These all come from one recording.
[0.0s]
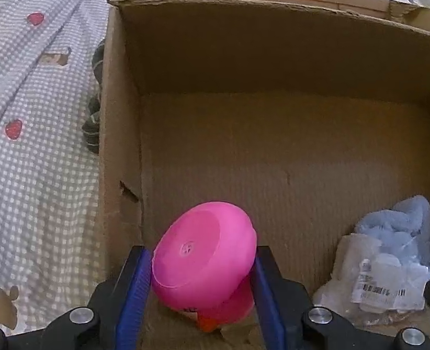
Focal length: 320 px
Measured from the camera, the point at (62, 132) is 27.8 centimeters away.
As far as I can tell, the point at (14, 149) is 25.9 centimeters from the camera.
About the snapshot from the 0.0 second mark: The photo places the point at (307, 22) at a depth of 15.7 centimeters.
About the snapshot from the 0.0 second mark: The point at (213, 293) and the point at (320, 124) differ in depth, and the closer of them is the point at (213, 293).
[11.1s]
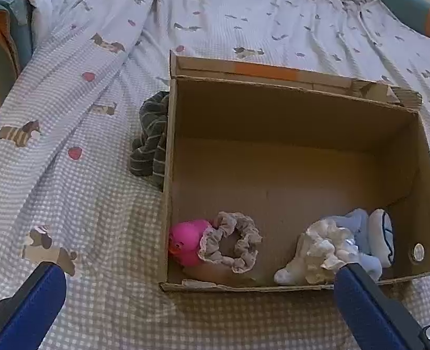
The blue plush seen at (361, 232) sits 33.0 centimeters from the camera.
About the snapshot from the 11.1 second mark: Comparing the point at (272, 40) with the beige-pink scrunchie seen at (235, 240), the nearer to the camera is the beige-pink scrunchie seen at (235, 240).
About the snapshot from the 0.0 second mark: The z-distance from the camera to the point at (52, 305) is 19.5 centimeters.
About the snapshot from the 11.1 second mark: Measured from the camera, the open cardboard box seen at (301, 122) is 35.3 centimeters away.
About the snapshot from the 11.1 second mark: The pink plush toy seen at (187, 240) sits 29.2 centimeters from the camera.
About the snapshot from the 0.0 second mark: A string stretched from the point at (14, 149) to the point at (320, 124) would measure 27.2 centimeters.
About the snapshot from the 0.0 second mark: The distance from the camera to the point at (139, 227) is 20.3 centimeters.
